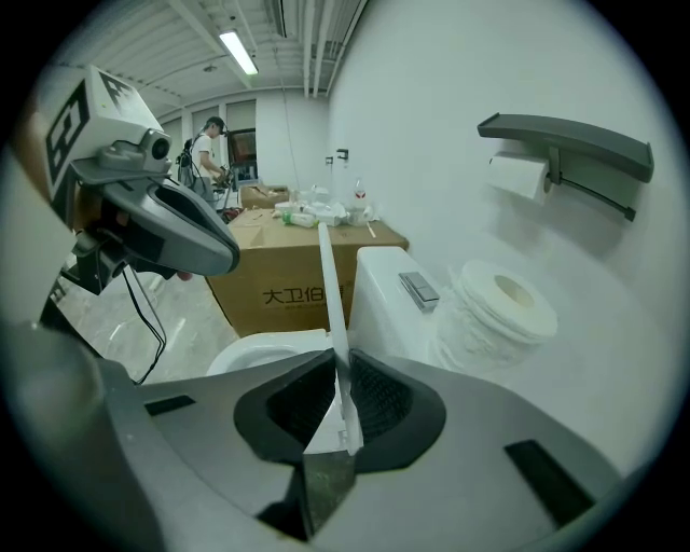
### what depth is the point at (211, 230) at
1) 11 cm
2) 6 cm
1

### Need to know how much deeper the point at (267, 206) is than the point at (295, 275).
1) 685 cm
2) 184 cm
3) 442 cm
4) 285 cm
2

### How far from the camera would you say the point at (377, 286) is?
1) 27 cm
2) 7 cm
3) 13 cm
1

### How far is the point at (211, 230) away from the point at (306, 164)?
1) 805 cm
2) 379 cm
2

